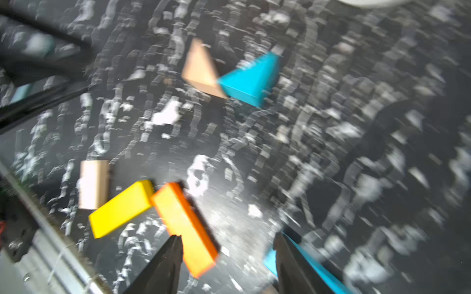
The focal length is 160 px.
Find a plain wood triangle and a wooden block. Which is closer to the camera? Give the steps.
Plain wood triangle: at (198, 72), depth ≈ 16.3 cm
Wooden block: at (94, 168), depth ≈ 21.7 cm
Comparison: 16.3 < 21.7
Answer: plain wood triangle
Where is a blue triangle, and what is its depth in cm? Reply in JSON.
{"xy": [246, 84], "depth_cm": 14.8}
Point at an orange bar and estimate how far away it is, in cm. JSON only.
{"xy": [182, 222], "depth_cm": 17.2}
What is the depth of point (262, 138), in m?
0.17
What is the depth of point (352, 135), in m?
0.15
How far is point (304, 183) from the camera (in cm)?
15.4
